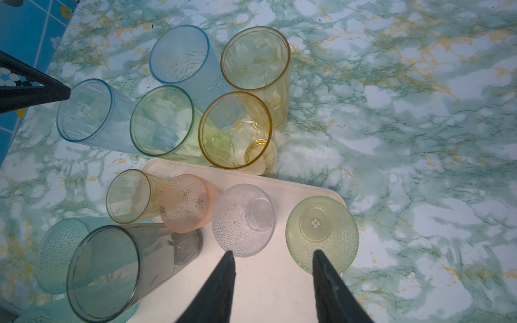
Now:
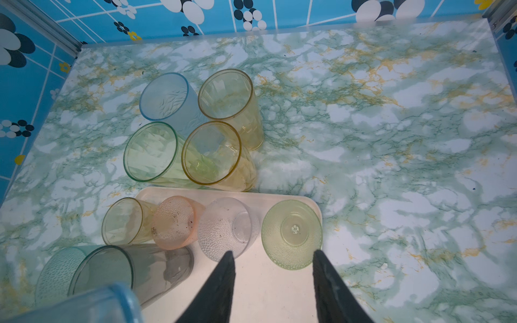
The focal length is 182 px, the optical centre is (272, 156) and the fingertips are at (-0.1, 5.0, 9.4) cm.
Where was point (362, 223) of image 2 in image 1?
[392, 226]
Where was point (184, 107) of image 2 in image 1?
[202, 71]
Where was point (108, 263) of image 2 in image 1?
[112, 241]
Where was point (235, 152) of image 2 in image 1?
[257, 131]
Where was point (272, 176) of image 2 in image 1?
[293, 161]
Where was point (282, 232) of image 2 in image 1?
[300, 224]
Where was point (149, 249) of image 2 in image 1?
[157, 231]
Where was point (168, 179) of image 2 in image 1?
[180, 156]
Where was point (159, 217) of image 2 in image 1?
[169, 195]
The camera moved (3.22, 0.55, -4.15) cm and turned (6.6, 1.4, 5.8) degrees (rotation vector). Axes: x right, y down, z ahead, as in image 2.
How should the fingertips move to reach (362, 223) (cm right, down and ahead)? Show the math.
Match in image 1: (392, 226)
Lens distortion: small
Without the rotation = (392, 226) rotated by (-6.6, -1.4, -5.8) degrees = (399, 237)
Shift in x = 399 - 362 = 37 px
Pixels from centre = 399 - 272 = 127 px
Depth = (focal length * move right - pixels from centre * move ahead) / shift = (182 * 3.22 - 127 * (-4.15)) / 37 = (586.04 - (-527.05)) / 37 = 1113.09 / 37 = 30.1 cm
Right of the camera: about 14.7 cm
Down from the camera: about 10.4 cm
From the fingertips = (right, down, depth) - fingertips = (14.7, 10.4, 30.1) - (-0.1, 5.0, 9.4) = (14.8, 5.4, 20.7) cm
Between the fingers? no
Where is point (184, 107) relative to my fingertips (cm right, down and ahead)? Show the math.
Match in image 1: (202, 71)
Lens distortion: small
Without the rotation = (202, 71) rotated by (-6.6, -1.4, -5.8) degrees = (193, 102)
Shift in x = 193 - 184 = 9 px, too small to triangulate
Estimated depth: about 27.0 cm
Right of the camera: about -13.3 cm
Down from the camera: about -6.8 cm
From the fingertips = (right, down, depth) - fingertips = (-13.3, -6.8, 27.0) - (-0.1, 5.0, 9.4) = (-13.2, -11.8, 17.6) cm
Between the fingers? no
